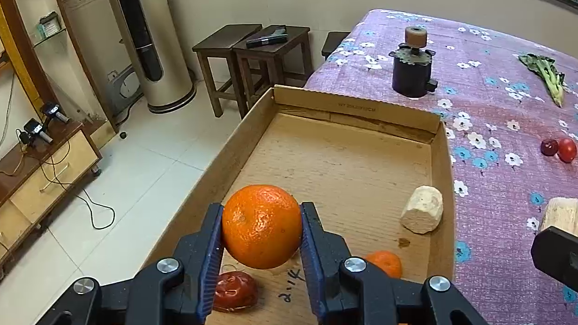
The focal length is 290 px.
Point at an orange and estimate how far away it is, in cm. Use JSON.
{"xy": [263, 223], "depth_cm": 9.9}
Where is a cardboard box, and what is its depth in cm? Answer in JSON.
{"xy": [350, 156], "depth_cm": 28.4}
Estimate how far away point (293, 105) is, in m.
0.34
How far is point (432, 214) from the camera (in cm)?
18.6
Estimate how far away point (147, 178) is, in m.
1.44
